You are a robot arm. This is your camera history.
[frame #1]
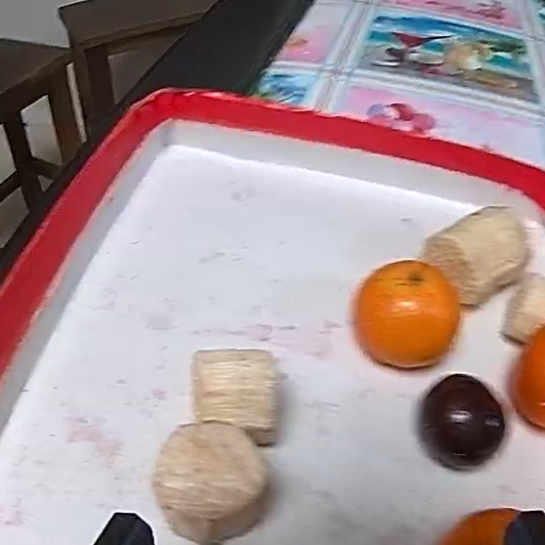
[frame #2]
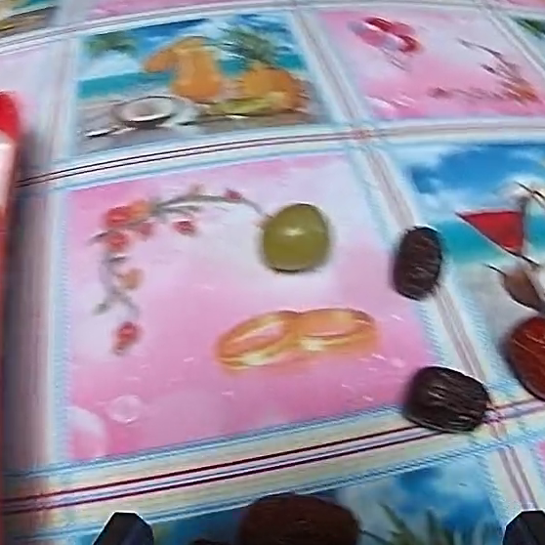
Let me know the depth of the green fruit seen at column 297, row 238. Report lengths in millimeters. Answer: Maybe 207mm.
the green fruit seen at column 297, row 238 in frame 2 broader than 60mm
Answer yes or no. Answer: No.
